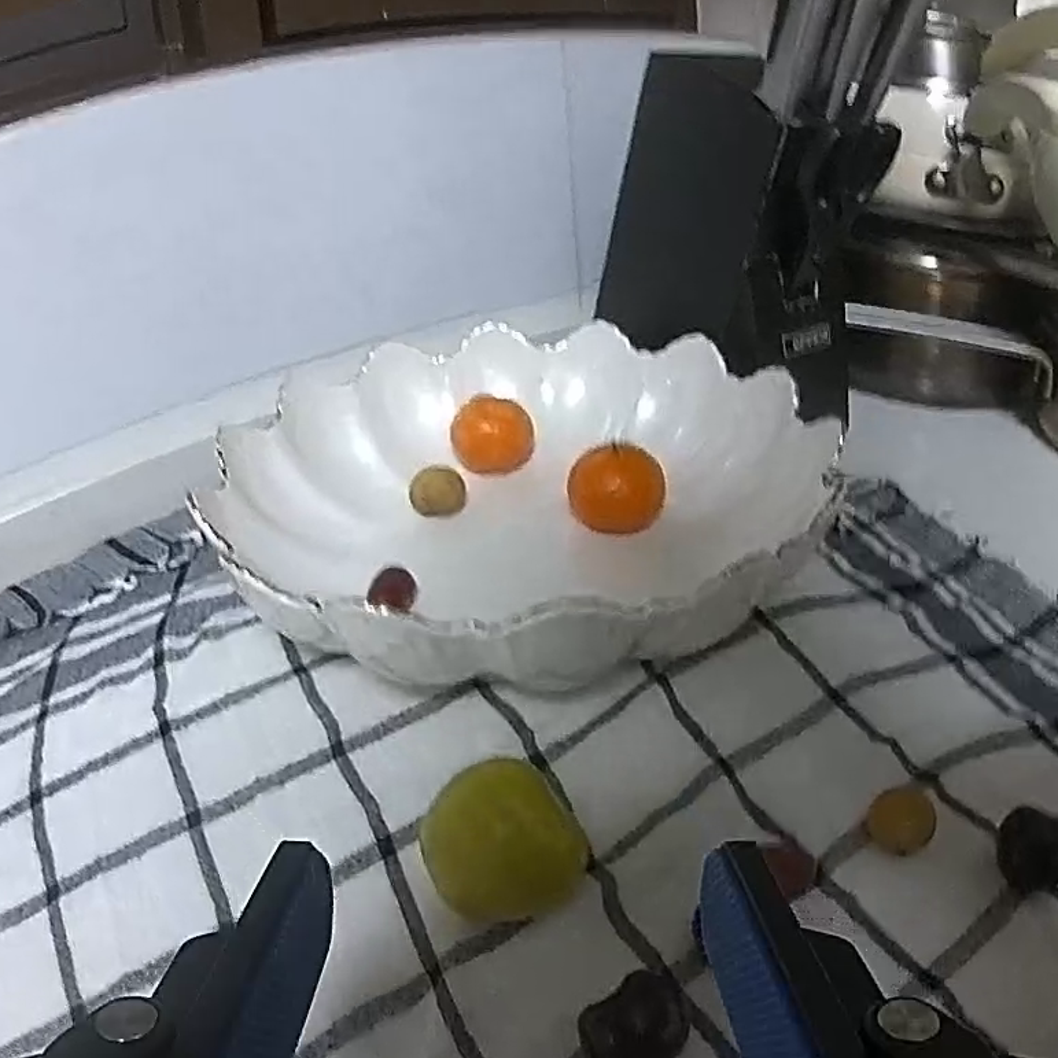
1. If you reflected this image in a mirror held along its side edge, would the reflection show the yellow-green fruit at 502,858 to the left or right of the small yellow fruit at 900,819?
Right
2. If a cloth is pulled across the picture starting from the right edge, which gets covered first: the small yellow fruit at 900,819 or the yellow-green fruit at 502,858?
The small yellow fruit
